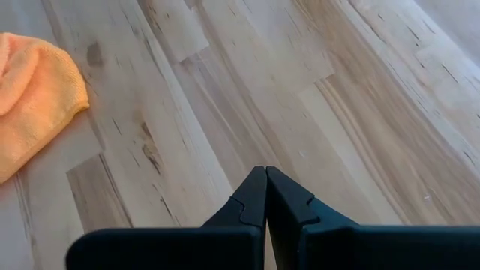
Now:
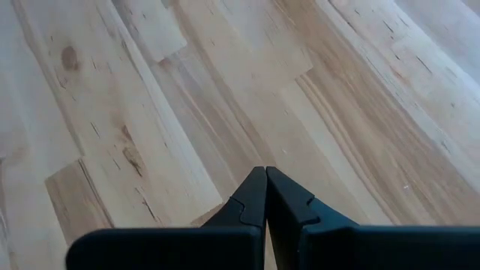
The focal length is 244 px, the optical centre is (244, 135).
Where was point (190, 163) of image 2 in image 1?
[208, 163]
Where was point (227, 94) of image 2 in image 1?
[246, 95]
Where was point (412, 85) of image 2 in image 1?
[436, 93]
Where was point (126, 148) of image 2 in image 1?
[145, 145]
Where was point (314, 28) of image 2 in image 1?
[336, 32]
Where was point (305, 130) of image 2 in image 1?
[324, 134]
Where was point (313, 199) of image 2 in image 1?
on the gripper
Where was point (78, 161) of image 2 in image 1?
[99, 155]
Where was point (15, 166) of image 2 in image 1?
[40, 157]
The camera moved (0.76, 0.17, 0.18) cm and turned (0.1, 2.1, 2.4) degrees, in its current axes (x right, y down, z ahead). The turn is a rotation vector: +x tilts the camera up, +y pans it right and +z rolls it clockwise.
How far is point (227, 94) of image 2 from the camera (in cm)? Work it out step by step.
In image 1: (246, 95)
Lens distortion: small
Corrected for the turn = (246, 95) rotated by (-0.1, -2.1, -2.4) degrees = (235, 96)
Shift in x = 235 − 227 = 8 px, too small to triangulate
Depth ≈ 21.7 cm
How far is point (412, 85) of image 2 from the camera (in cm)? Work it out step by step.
In image 1: (436, 93)
Lens distortion: small
Corrected for the turn = (436, 93) rotated by (-0.1, -2.1, -2.4) degrees = (420, 87)
Shift in x = 420 − 412 = 8 px, too small to triangulate
Depth ≈ 20.1 cm
